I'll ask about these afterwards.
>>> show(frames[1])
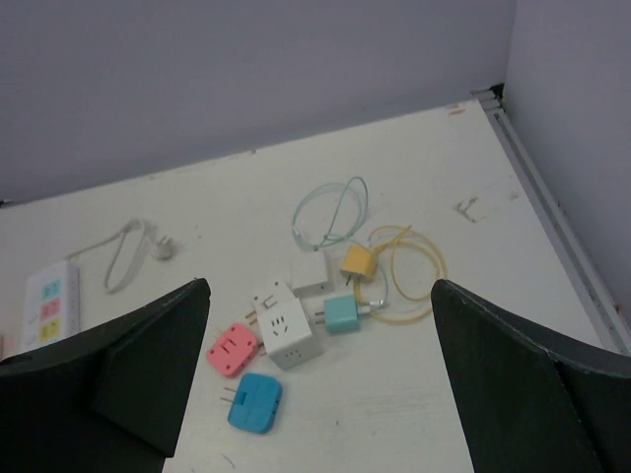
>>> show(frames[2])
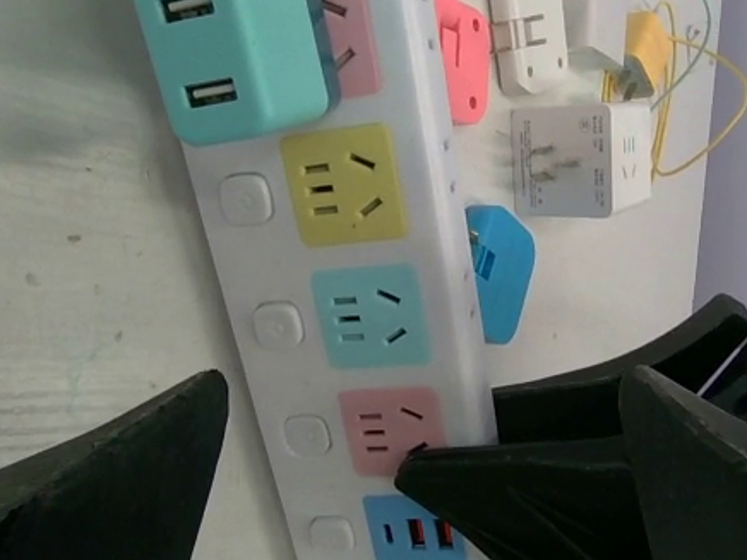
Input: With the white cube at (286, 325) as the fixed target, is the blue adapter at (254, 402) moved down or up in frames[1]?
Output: Up.
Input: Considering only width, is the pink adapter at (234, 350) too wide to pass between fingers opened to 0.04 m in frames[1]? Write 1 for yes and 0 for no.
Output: 1
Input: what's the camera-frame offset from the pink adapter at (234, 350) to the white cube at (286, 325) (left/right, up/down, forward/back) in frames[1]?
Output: 0.074 m right, 0.043 m up, 0.046 m back.
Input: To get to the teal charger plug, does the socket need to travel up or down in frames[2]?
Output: Up.
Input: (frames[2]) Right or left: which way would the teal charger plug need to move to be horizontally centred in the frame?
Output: Right.
